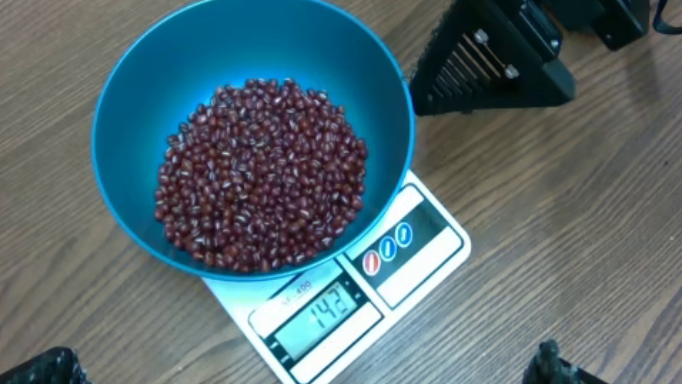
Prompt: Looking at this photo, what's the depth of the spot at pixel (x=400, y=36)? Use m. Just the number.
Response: 0.387

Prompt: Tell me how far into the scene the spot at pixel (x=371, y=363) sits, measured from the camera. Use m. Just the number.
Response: 0.294

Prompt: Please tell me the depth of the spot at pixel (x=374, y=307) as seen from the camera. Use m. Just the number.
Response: 0.292

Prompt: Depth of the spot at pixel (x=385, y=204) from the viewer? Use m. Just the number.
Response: 0.229

